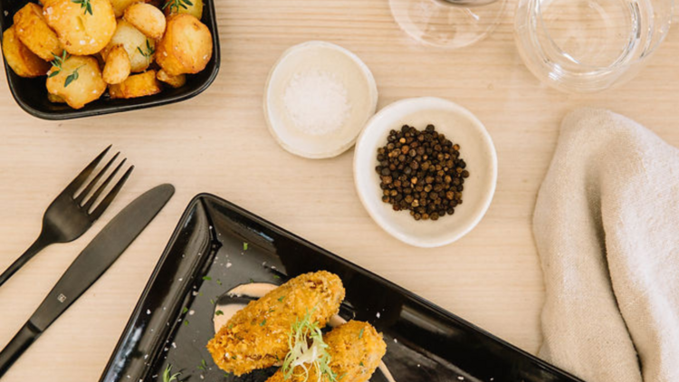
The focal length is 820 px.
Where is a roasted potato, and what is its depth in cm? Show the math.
Position in the image: (184, 45)
Edges: (175, 75), (193, 16)
Apparent span = sqrt((193 - 175)**2 + (75 - 16)**2) = 62 px
Real span ~ 3.5 cm
Distance from the camera = focal length * real span / apparent span = 820 * 3.5 / 62 = 46.3 cm
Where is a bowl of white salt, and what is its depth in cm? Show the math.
Position in the image: (319, 100)
Edges: (297, 154), (339, 46)
Apparent span = sqrt((339 - 297)**2 + (154 - 46)**2) = 116 px
Real span ~ 7.3 cm
Distance from the camera = focal length * real span / apparent span = 820 * 7.3 / 116 = 51.6 cm
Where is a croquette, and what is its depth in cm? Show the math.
Position in the image: (274, 321)
Edges: (216, 363), (338, 278)
Apparent span = sqrt((338 - 216)**2 + (363 - 278)**2) = 149 px
Real span ~ 8.6 cm
Distance from the camera = focal length * real span / apparent span = 820 * 8.6 / 149 = 47.3 cm
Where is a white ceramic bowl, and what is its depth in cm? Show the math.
Position in the image: (468, 151)
Edges: (414, 99), (443, 243)
Apparent span = sqrt((443 - 414)**2 + (243 - 99)**2) = 147 px
Real span ~ 9.1 cm
Distance from the camera = focal length * real span / apparent span = 820 * 9.1 / 147 = 50.8 cm
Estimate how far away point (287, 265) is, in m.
0.508
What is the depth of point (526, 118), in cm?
52.3
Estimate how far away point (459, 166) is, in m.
0.513
